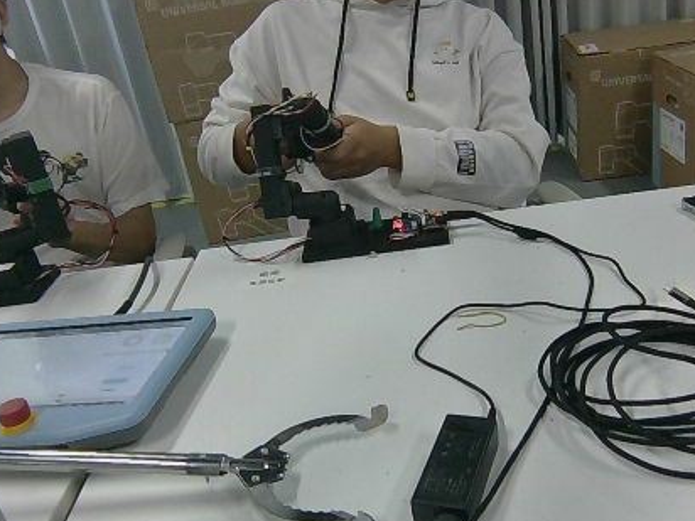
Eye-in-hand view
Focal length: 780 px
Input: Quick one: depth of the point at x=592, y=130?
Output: 2.882 meters
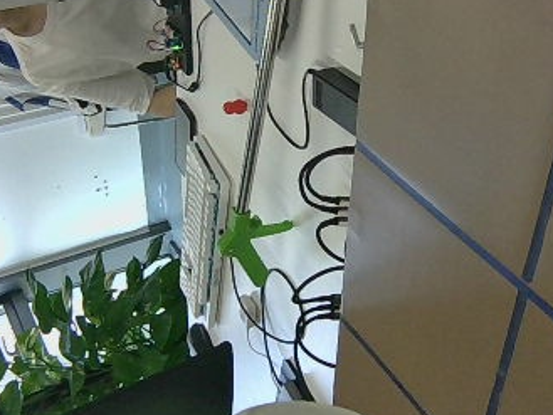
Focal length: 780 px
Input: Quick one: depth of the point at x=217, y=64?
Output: 1.204 meters
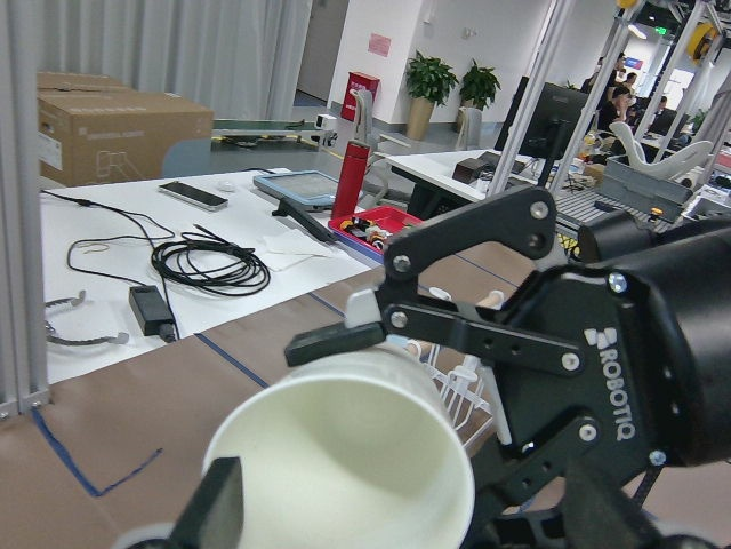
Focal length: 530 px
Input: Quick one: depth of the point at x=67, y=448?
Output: 0.538 meters
